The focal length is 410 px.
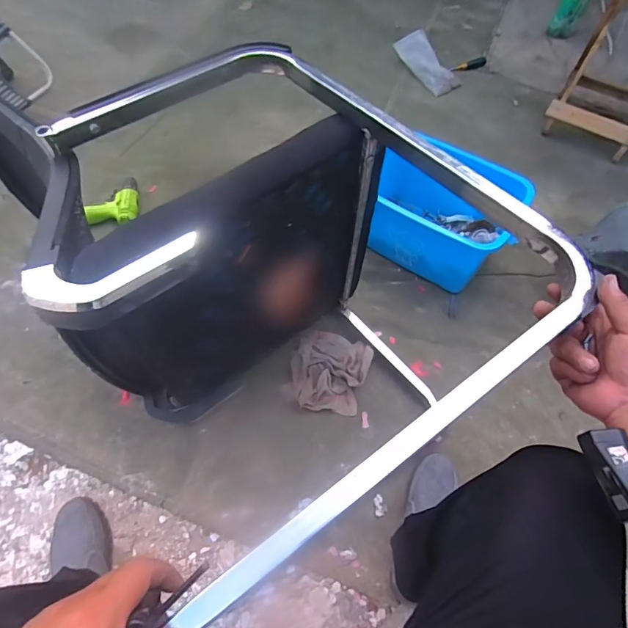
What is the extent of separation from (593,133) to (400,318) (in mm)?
977

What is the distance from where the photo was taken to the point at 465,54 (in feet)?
5.453

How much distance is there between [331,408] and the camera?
88.6cm

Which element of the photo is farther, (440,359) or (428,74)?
(428,74)

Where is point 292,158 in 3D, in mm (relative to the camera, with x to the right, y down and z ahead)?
(-27, -196, 518)

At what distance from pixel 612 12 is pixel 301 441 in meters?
1.550

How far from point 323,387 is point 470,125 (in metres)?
1.123

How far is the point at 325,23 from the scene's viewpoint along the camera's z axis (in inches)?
69.65

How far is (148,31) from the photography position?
168.3cm

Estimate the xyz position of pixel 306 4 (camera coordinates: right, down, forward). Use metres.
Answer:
(-0.035, -1.392, 1.857)

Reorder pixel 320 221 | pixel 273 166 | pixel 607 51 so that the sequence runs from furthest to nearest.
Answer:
pixel 607 51, pixel 320 221, pixel 273 166

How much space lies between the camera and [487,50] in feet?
5.545

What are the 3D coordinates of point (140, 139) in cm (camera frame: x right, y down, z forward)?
(-54.4, -54.9, 129.5)

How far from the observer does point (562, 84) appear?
1510mm

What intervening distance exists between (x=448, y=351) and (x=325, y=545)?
0.493m

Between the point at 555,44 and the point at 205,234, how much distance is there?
2.031m

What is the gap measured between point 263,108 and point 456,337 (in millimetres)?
1051

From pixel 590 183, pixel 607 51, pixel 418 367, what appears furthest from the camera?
pixel 607 51

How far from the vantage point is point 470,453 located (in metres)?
0.861

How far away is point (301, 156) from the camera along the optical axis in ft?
1.712

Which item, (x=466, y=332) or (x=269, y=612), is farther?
(x=466, y=332)

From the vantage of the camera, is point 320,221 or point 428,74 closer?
point 320,221

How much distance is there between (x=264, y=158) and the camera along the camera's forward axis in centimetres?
50.6
